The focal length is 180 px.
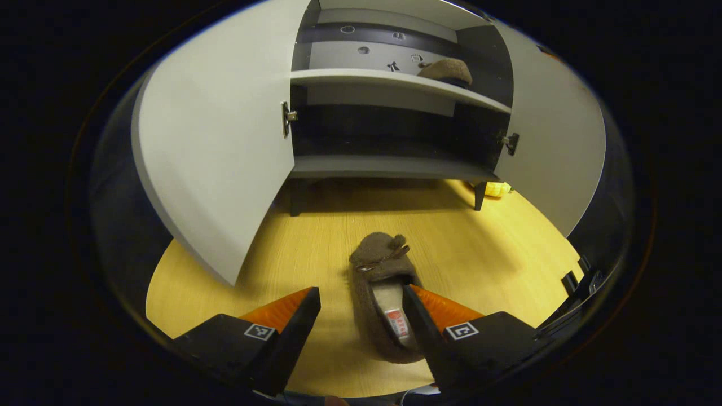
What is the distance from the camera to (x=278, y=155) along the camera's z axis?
22.0 cm

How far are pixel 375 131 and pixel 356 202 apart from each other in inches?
11.25

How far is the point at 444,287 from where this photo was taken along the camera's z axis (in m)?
0.237

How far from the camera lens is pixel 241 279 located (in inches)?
8.82

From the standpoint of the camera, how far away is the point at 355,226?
1.176ft

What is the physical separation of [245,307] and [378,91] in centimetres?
67.6

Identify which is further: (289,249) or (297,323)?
(289,249)

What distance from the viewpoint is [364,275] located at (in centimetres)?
20.0

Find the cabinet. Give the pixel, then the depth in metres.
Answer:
[395, 166], 0.321 metres

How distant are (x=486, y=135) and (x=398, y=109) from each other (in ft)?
0.952

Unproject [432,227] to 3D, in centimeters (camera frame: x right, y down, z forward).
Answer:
(15.3, 5.3, 36.2)

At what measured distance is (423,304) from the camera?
0.341 feet

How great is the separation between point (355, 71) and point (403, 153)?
24.1 cm

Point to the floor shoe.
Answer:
(379, 294)

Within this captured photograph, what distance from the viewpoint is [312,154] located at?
35.7 centimetres

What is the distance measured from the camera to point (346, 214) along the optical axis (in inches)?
15.27

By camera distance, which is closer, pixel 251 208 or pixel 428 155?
pixel 251 208

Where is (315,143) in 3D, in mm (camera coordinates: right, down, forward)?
(-117, -182, 430)
